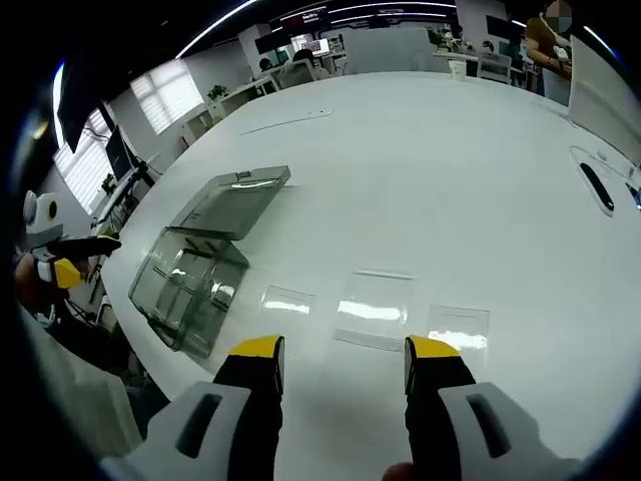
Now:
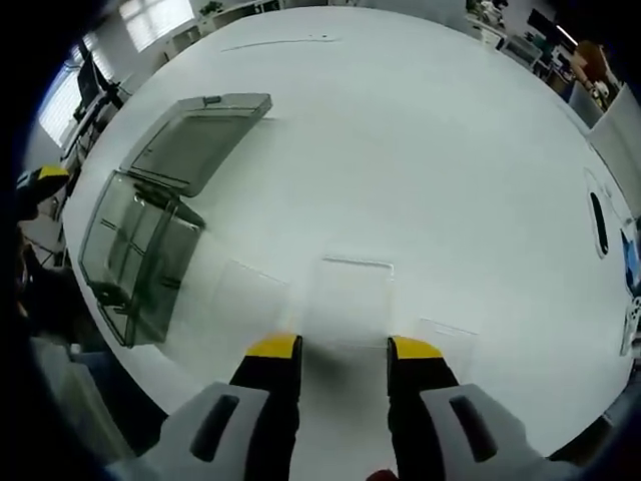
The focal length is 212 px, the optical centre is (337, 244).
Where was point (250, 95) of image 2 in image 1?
[273, 168]
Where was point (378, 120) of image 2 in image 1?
[372, 171]
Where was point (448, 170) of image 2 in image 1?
[433, 192]
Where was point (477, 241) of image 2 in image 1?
[469, 237]
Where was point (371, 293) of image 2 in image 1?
[384, 293]
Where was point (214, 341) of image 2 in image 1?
hidden
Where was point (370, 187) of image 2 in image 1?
[372, 219]
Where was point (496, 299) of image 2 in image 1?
[501, 279]
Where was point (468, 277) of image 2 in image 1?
[467, 266]
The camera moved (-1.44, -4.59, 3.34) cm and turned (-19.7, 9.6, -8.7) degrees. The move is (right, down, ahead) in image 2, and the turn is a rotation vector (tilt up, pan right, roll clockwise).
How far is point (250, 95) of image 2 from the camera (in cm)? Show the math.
Match in image 1: (273, 168)
Lens distortion: too large to triangulate
Estimated depth ≈ 15.3 cm
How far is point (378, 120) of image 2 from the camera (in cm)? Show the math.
Match in image 1: (372, 171)
Lens distortion: too large to triangulate
Estimated depth ≈ 17.5 cm
